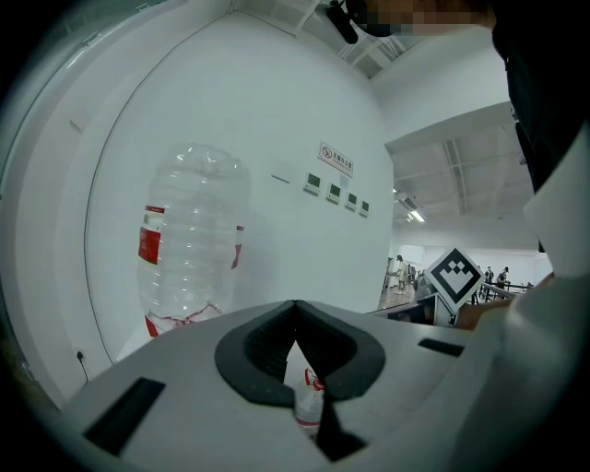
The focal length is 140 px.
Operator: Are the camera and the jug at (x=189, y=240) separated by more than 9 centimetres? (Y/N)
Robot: Y.
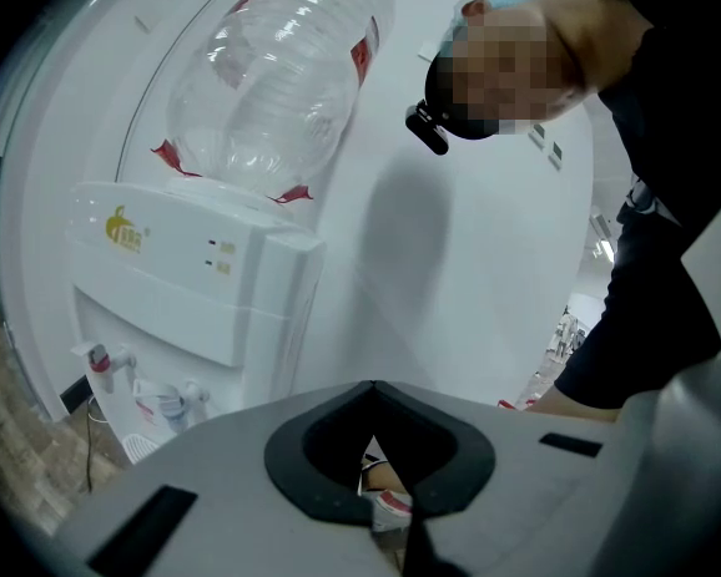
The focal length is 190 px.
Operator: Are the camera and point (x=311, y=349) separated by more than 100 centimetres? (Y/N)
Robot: N.
